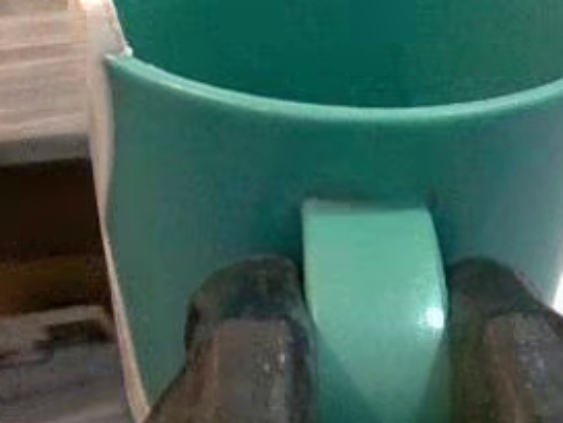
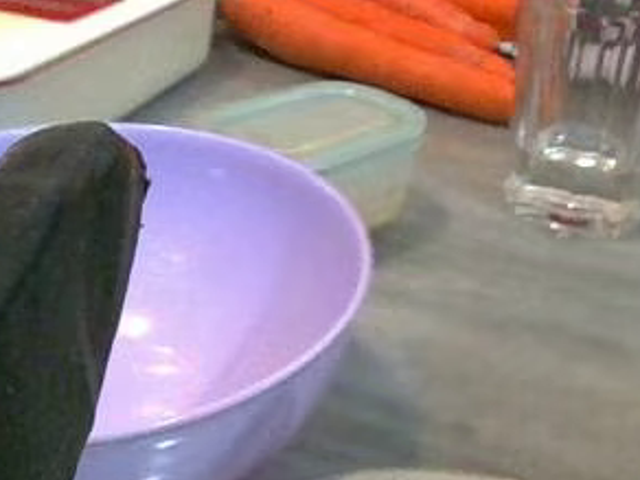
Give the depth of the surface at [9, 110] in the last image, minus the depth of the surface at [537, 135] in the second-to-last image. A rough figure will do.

250 millimetres

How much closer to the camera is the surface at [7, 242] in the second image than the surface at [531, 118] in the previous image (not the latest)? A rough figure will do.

27 millimetres

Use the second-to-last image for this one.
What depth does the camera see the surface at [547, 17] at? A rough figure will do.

138 millimetres

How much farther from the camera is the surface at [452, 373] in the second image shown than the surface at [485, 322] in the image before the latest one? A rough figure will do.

206 millimetres

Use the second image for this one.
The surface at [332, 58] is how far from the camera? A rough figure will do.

496 millimetres

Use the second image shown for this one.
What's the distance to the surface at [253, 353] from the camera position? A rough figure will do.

244 millimetres

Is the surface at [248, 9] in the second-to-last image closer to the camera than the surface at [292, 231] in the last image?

yes

